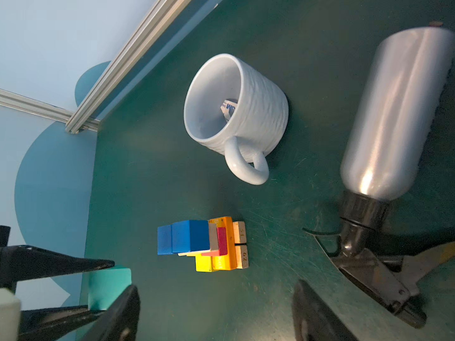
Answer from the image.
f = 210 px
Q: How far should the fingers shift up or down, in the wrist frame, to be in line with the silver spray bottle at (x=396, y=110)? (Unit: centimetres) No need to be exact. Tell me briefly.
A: About 6 cm up.
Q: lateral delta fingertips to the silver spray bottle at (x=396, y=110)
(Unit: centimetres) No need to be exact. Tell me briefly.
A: About 13 cm to the right.
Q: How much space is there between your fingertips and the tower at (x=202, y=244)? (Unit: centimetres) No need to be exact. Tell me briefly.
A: The gap is 13 cm.
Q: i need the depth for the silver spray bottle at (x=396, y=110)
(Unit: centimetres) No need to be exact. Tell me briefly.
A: I'd say 15 cm.
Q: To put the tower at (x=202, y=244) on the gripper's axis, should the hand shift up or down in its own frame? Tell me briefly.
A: The gripper should go down.
